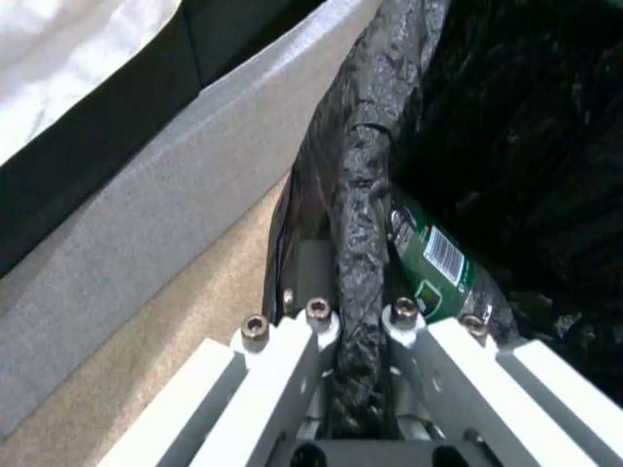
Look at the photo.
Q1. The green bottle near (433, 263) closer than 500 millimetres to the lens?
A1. Yes.

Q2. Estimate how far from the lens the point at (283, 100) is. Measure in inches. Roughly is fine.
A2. Roughly 21 inches.

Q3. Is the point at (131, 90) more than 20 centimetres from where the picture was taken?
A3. Yes.

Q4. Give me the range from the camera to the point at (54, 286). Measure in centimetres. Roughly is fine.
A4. Roughly 35 centimetres.

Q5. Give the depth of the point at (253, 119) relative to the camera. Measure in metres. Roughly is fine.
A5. Roughly 0.49 metres.

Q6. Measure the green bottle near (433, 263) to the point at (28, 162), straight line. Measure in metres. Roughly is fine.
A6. Roughly 0.33 metres.

